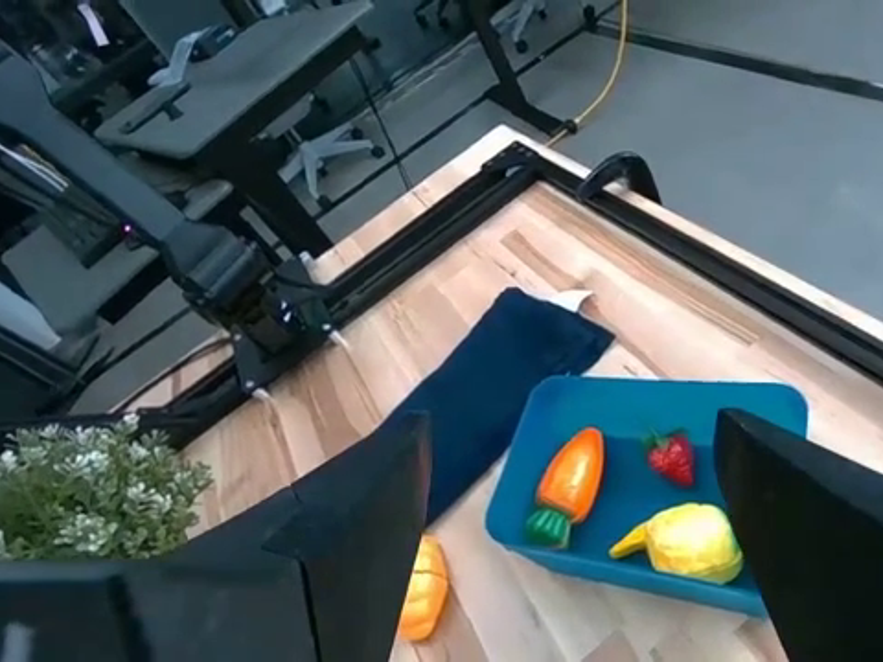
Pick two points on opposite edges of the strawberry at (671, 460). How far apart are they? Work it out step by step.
Real span: about 3.5 cm
Opposite edges: (667, 434), (675, 485)
Apparent span = sqrt((675 - 667)^2 + (485 - 434)^2) = 52 px
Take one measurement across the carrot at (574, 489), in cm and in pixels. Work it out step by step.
Real span: about 3.8 cm
Opposite edges: (543, 477), (594, 498)
Apparent span = sqrt((594 - 543)^2 + (498 - 477)^2) = 55 px
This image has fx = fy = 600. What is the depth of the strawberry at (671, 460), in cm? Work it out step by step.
Distance = focal length * real span / apparent span = 600 * 3.5 / 52 = 40.4 cm
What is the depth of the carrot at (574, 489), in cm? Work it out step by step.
Distance = focal length * real span / apparent span = 600 * 3.8 / 55 = 41.5 cm
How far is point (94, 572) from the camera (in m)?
0.036
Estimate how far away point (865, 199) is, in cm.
163.7
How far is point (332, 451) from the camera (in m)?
0.580
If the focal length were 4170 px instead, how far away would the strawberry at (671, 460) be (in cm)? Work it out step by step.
Distance = focal length * real span / apparent span = 4170 * 3.5 / 52 = 280.7 cm
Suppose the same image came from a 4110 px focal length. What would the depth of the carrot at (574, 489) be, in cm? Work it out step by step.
Distance = focal length * real span / apparent span = 4110 * 3.8 / 55 = 284.0 cm
